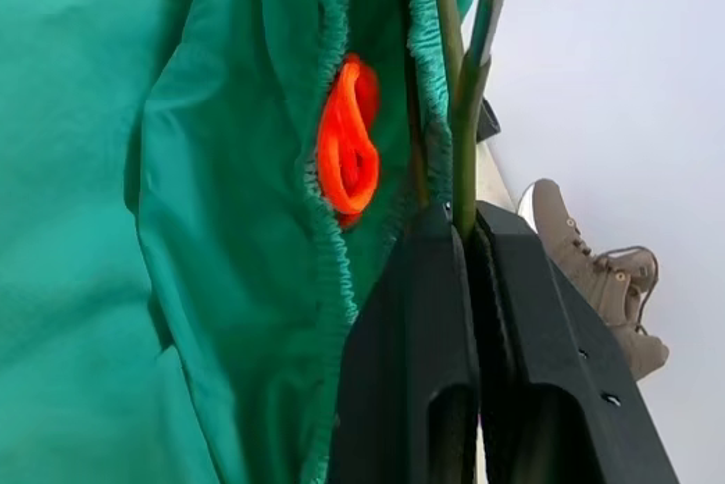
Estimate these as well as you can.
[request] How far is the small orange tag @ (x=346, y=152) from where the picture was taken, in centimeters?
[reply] Roughly 13.6 centimeters from the viewpoint.
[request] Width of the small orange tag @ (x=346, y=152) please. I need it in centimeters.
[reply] It measures about 1.3 centimeters.
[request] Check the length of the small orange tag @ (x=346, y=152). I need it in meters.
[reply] Around 0.044 meters long.
